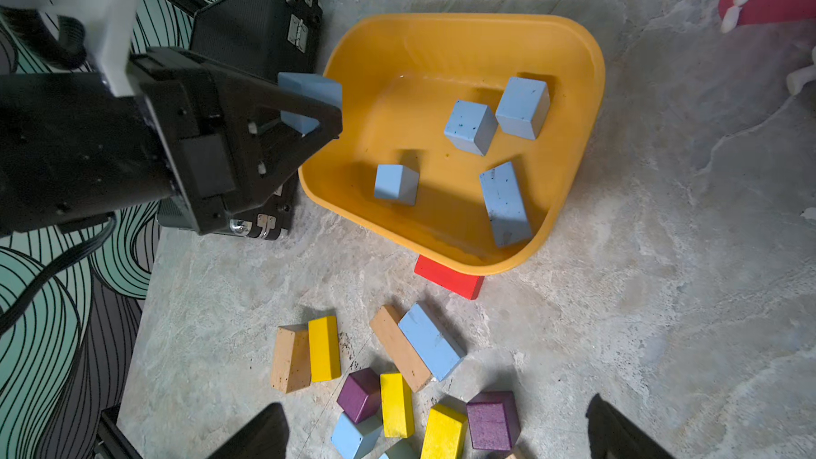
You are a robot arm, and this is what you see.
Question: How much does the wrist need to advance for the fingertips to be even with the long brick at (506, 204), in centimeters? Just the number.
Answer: 16.7

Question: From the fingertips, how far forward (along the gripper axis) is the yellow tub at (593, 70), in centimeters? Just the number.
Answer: 14.8

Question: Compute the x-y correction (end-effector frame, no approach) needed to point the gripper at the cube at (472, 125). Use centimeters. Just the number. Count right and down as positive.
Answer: +3.2, -5.9

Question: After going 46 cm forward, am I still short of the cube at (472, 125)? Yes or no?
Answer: No

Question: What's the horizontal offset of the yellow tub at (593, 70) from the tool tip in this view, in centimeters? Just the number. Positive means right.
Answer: +9.7

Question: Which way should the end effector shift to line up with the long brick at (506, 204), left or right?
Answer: right

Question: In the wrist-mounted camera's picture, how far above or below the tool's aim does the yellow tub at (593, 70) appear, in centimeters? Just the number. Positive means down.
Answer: -9.4

